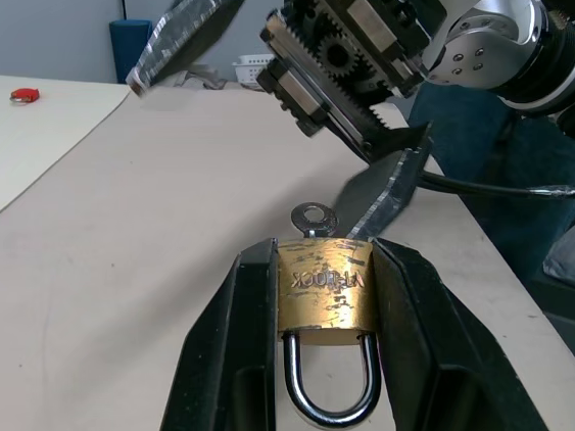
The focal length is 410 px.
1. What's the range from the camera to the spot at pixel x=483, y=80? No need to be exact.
25 cm
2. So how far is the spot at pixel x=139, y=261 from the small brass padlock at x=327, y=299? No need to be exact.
22 cm
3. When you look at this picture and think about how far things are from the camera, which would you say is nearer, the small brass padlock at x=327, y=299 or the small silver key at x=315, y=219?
the small brass padlock
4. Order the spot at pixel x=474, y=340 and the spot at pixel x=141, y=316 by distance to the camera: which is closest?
the spot at pixel x=474, y=340
